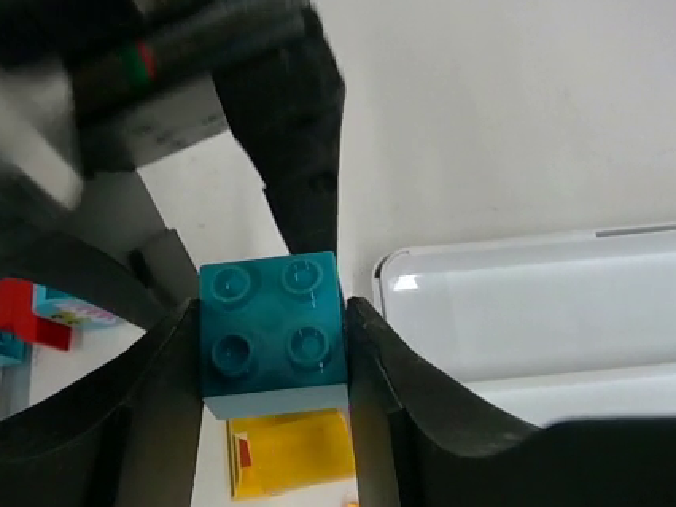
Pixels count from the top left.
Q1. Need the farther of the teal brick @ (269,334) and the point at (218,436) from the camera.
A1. The point at (218,436).

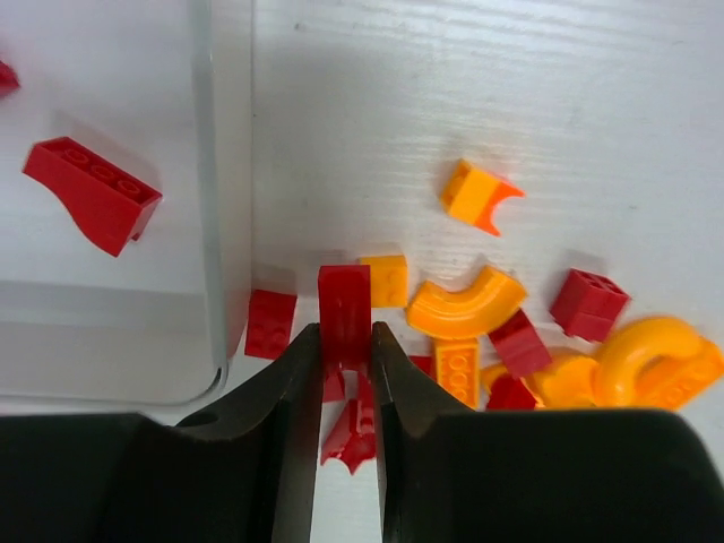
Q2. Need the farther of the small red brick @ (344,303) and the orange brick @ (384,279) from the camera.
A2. The orange brick.

